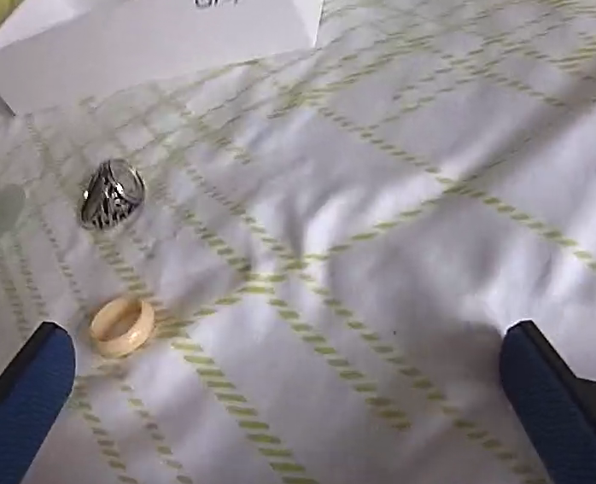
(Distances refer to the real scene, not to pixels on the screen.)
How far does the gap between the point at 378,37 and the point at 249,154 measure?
74 millimetres

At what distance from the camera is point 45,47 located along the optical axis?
227 millimetres

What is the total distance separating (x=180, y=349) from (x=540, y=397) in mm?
98

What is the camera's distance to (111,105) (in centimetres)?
23.9

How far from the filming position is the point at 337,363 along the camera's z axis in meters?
0.131

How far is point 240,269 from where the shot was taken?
15.6 centimetres

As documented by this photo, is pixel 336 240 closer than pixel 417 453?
No

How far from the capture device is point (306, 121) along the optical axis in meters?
0.187

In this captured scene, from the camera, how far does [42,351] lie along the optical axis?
97 mm

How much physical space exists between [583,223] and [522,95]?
0.056 metres

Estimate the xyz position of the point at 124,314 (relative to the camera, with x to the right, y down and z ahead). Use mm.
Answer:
(-54, 24, 158)

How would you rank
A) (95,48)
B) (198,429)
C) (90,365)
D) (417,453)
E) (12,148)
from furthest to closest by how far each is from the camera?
(12,148) > (95,48) > (90,365) > (198,429) > (417,453)

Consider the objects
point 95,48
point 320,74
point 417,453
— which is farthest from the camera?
point 95,48

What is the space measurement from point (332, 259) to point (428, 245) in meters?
0.027

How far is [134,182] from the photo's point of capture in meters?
0.193

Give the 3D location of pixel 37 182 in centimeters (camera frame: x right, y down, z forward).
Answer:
(-12.3, -2.6, 22.5)

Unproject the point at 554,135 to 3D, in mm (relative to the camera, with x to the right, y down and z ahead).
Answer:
(76, -30, 140)

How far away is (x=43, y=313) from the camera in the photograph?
174 mm

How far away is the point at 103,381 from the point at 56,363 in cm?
4.8

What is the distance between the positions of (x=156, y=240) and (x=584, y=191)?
13.5 cm

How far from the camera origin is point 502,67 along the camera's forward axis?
169 mm

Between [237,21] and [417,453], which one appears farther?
[237,21]

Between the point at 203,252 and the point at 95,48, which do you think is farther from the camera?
the point at 95,48
